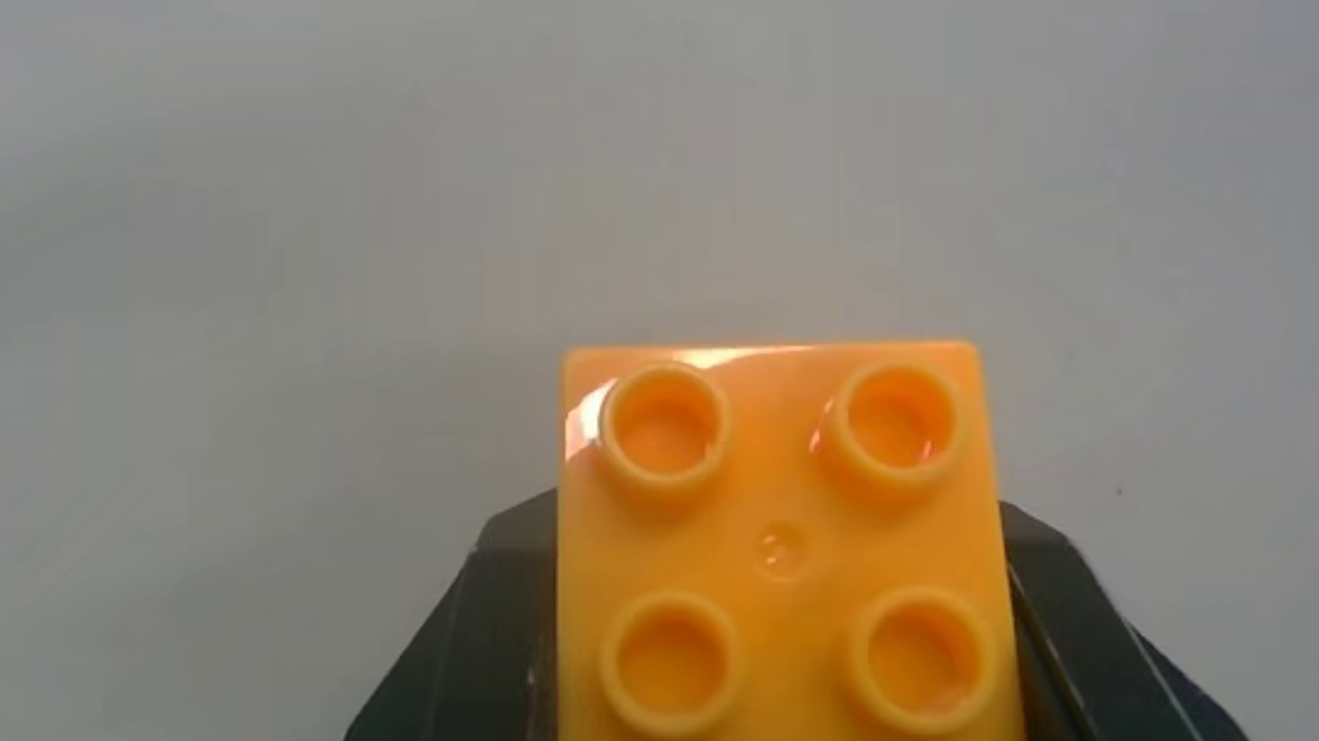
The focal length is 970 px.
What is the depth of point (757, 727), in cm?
7.1
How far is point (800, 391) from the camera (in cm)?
7.8
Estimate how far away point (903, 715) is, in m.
0.068
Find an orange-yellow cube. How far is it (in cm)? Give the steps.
Position in the image: (788, 617)
Edges: (560, 570), (1004, 561)
Span in pixels = √((1004 - 560)² + (570 - 561)²) = 444 px
Real span ≈ 3.4 cm
Distance = focal length · real span / span in pixels = 970 · 3.4 / 444 = 7.4 cm
